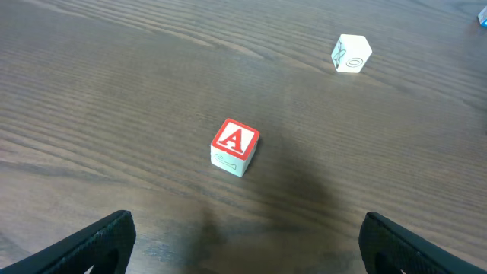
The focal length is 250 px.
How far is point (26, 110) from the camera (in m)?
0.22
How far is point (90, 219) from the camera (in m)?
0.18
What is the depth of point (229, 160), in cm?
19.2
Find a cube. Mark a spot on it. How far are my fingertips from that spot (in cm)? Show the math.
Where the fingertips would meet: pixel (243, 225), depth ≈ 9.5 cm
Cube: pixel (233, 144), depth ≈ 18.7 cm
Forward = object depth − fingertip depth = 18.7 − 9.5 = 9.2 cm
Right of the fingertips ≈ -0.8 cm
Down from the fingertips ≈ -2.9 cm
Total distance = √(forward² + right² + down²) = √(9.2² + (-0.8)² + (-2.9)²) = 9.7 cm
